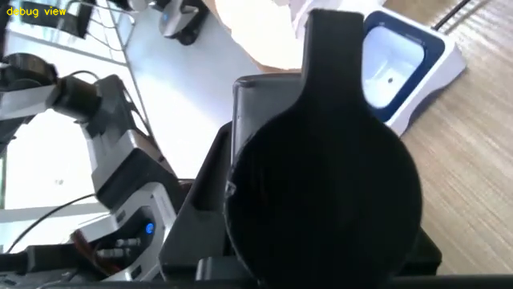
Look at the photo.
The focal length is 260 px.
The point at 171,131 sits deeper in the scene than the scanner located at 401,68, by 66.2in.
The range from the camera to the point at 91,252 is 16.1in.
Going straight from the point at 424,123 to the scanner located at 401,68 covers 2.5in.
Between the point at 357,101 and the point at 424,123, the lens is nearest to the point at 357,101.
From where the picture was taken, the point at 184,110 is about 73.6in away.
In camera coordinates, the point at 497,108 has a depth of 8.7in.
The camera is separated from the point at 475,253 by 8.7in.
